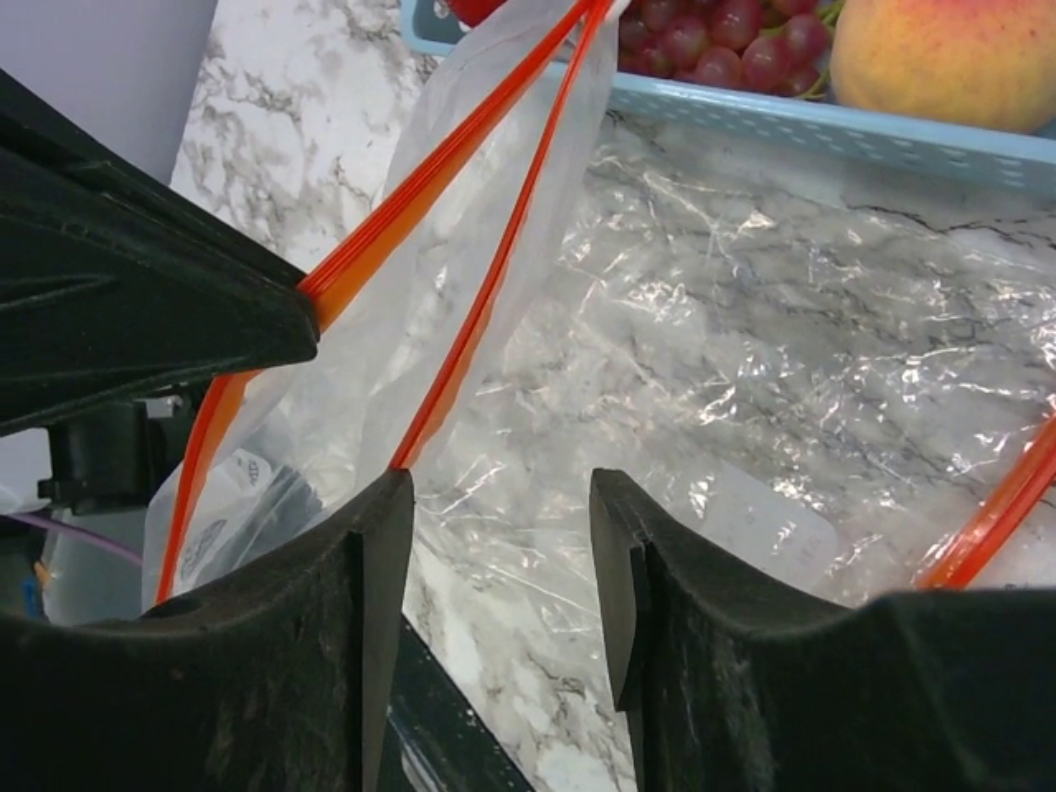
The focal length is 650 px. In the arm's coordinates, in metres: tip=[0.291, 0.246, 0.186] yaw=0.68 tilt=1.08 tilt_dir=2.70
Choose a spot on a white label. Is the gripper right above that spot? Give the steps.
White label: at (771, 532)
Spot straight below the gripper: (756, 451)
Offset right in the image ≈ 0.005 m
Offset up in the image ≈ -0.035 m
Image right, in the arm's axes = (cos(yaw), sin(yaw)) = (cos(0.68), sin(0.68)) = (0.778, 0.629)
Image up, in the arm's axes = (-sin(yaw), cos(yaw)) = (-0.629, 0.778)
Move = offset right × image right + offset up × image up = 0.005 × (0.778, 0.629) + (-0.035) × (-0.629, 0.778) = (0.026, -0.024) m
Target = tip + move = (0.291, 0.246) + (0.026, -0.024) = (0.317, 0.222) m
Length of the move = √(0.026² + (-0.024)²) = 0.035 m
Lined up (within 0.02 m)? 0.035 ≥ 0.02, so no
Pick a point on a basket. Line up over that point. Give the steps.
Basket: at (987, 157)
Spot straight below the gripper: (756, 451)
Offset right in the image ≈ 0.091 m
Offset up in the image ≈ 0.085 m
Image right, in the arm's axes = (cos(yaw), sin(yaw)) = (cos(0.68), sin(0.68)) = (0.778, 0.629)
Image up, in the arm's axes = (-sin(yaw), cos(yaw)) = (-0.629, 0.778)
Move = offset right × image right + offset up × image up = 0.091 × (0.778, 0.629) + 0.085 × (-0.629, 0.778) = (0.017, 0.123) m
Target = tip + move = (0.291, 0.246) + (0.017, 0.123) = (0.308, 0.369) m
Length of the move = √(0.017² + 0.123²) = 0.124 m
Lined up already (within 0.02 m)? 0.124 ≥ 0.02, so no
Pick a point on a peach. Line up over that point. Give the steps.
Peach: at (959, 61)
Spot straight below the gripper: (756, 451)
Offset right in the image ≈ 0.085 m
Offset up in the image ≈ 0.113 m
Image right, in the arm's axes = (cos(yaw), sin(yaw)) = (cos(0.68), sin(0.68)) = (0.778, 0.629)
Image up, in the arm's axes = (-sin(yaw), cos(yaw)) = (-0.629, 0.778)
Move = offset right × image right + offset up × image up = 0.085 × (0.778, 0.629) + 0.113 × (-0.629, 0.778) = (-0.005, 0.141) m
Target = tip + move = (0.291, 0.246) + (-0.005, 0.141) = (0.286, 0.387) m
Length of the move = √((-0.005)² + 0.141²) = 0.141 m
Lined up already (within 0.02 m)? 0.141 ≥ 0.02, so no
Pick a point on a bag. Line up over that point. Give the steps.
Bag: at (471, 218)
Spot straight below the gripper: (756, 451)
Offset right in the image ≈ -0.165 m
Offset up in the image ≈ 0.135 m
Image right, in the arm's axes = (cos(yaw), sin(yaw)) = (cos(0.68), sin(0.68)) = (0.778, 0.629)
Image up, in the arm's axes = (-sin(yaw), cos(yaw)) = (-0.629, 0.778)
Move = offset right × image right + offset up × image up = -0.165 × (0.778, 0.629) + 0.135 × (-0.629, 0.778) = (-0.213, 0.001) m
Target = tip + move = (0.291, 0.246) + (-0.213, 0.001) = (0.078, 0.247) m
Length of the move = √((-0.213)² + 0.001²) = 0.213 m
Lined up already (within 0.02 m)? 0.213 ≥ 0.02, so no
